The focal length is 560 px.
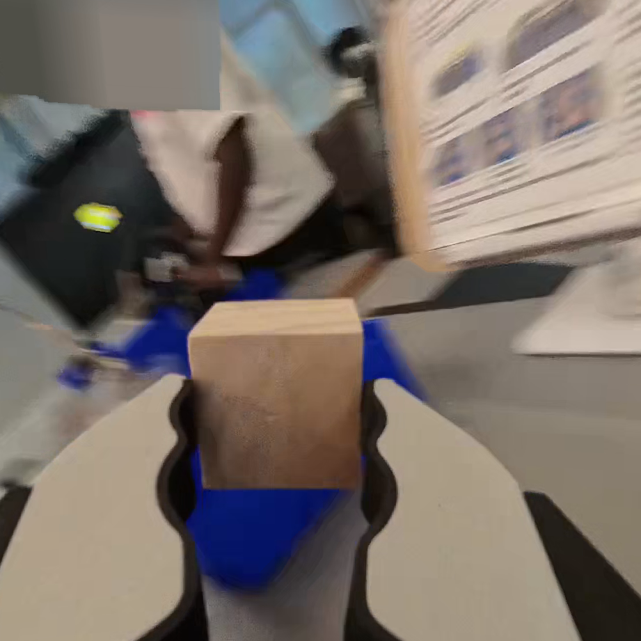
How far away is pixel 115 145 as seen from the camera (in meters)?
4.146

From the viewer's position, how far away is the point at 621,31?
37.2 centimetres

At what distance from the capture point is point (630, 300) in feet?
1.680

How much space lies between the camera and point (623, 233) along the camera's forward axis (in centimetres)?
37.6

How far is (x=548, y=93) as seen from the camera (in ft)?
1.375

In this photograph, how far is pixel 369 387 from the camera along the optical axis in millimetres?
121

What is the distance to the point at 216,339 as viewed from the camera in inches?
4.76

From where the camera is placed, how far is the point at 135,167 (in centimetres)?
420.3

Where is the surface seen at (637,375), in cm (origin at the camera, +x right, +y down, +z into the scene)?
(23.6, 4.7, 43.8)

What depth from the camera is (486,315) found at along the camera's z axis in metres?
0.682
